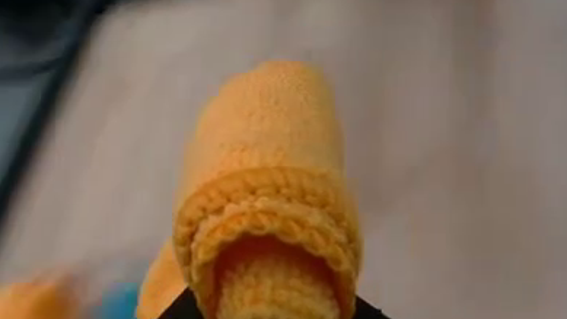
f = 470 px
The camera is separated from the spot at x=340, y=57 by thirty-nine centimetres.
The spot at x=123, y=123 appears at a camera distance of forty-two centimetres.
The distance between the lens and the spot at x=108, y=96 is forty-five centimetres.
The range from the camera to the spot at x=13, y=48 is two hundred fifteen centimetres.
